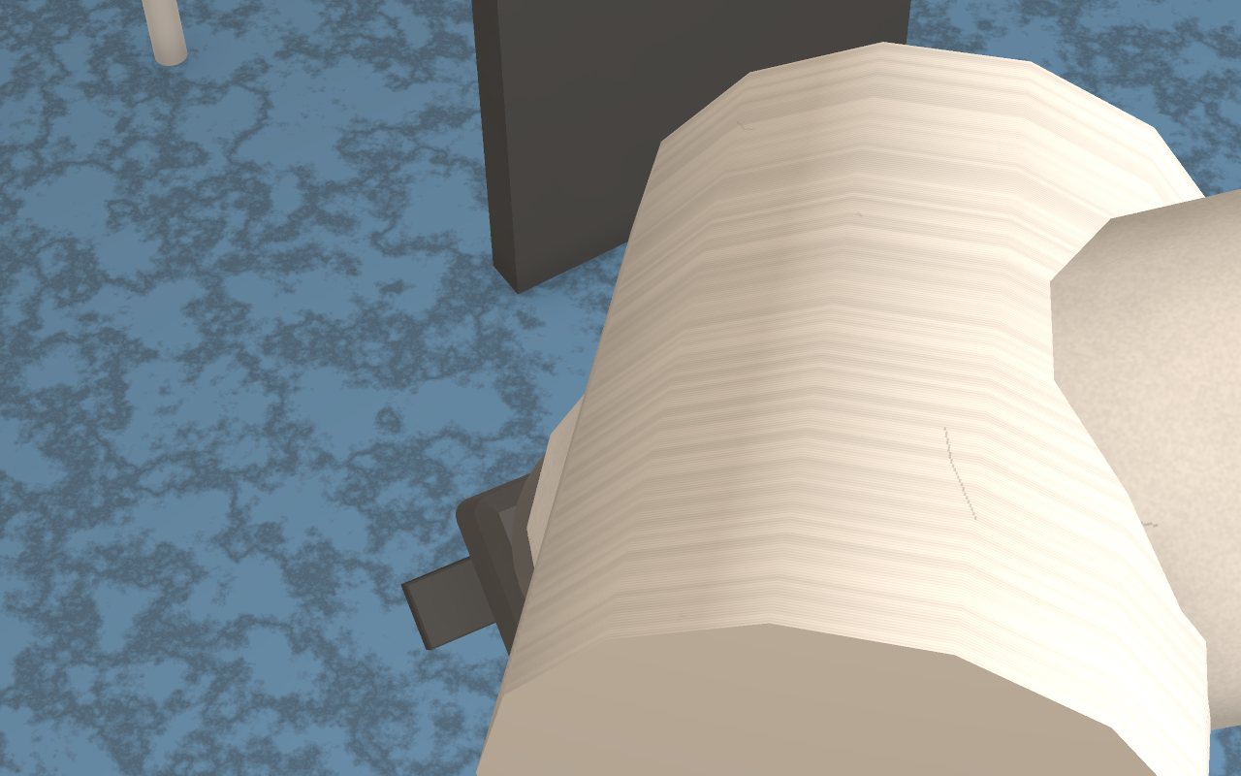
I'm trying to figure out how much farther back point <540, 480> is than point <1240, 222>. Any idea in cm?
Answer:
8.7 centimeters
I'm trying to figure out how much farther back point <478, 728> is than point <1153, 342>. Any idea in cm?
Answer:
112.4 centimeters
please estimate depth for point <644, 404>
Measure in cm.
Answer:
31.6 centimeters
